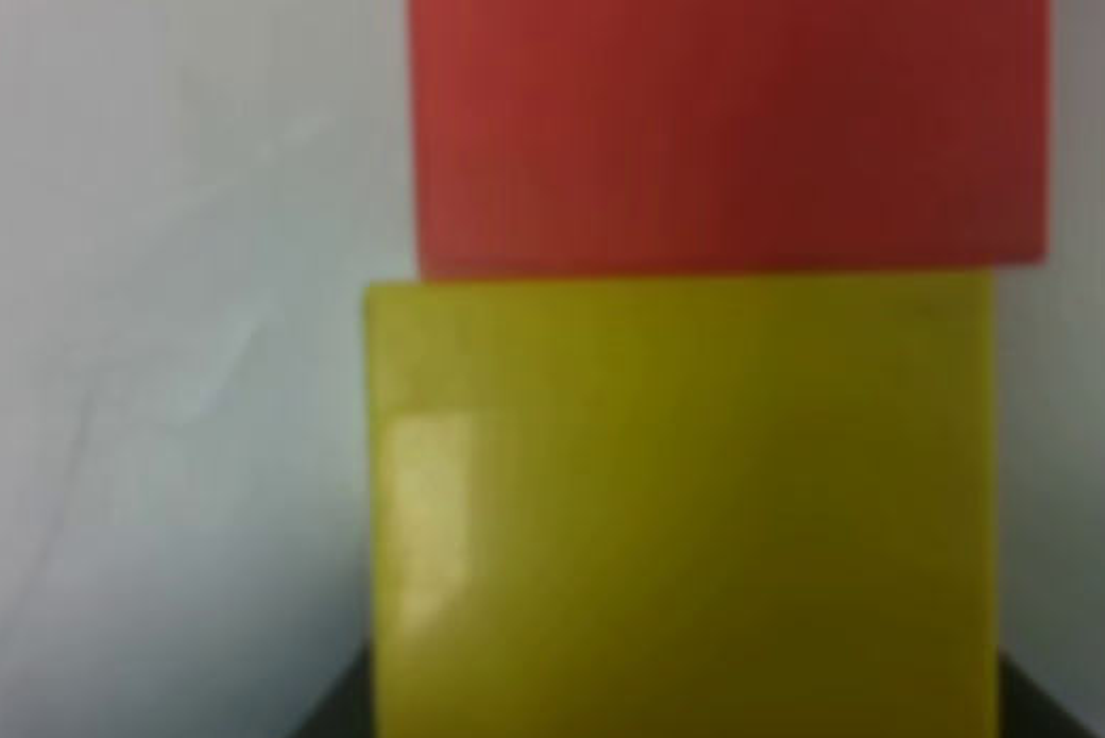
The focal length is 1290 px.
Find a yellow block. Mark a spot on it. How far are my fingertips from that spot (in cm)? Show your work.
Where the fingertips would meet: at (638, 679), depth ≈ 12.0 cm
Yellow block: at (685, 562), depth ≈ 9.1 cm
Ahead = object depth − fingertip depth = 9.1 − 12.0 = -2.9 cm
Right of the fingertips ≈ 0.3 cm
Down from the fingertips ≈ -1.5 cm
Straight-line distance = √(ahead² + right² + down²) = √((-2.9)² + 0.3² + (-1.5)²) = 3.3 cm
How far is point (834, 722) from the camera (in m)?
0.09
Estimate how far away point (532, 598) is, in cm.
9.1
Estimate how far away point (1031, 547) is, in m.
0.11
